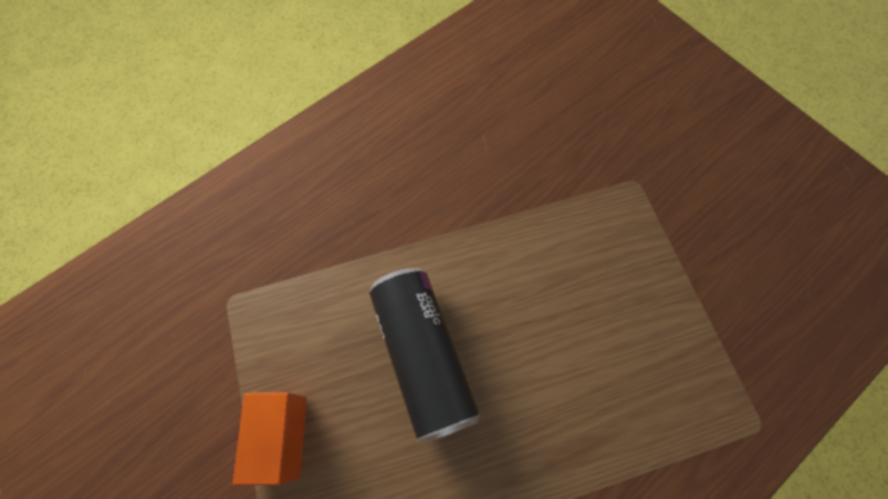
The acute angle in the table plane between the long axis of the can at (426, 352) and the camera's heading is 20 degrees.
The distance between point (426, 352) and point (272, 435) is 0.127 m.
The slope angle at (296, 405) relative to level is 90 degrees.
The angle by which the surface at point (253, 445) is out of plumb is 90 degrees.
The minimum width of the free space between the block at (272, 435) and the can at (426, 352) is 0.078 m.
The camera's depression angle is 70 degrees.
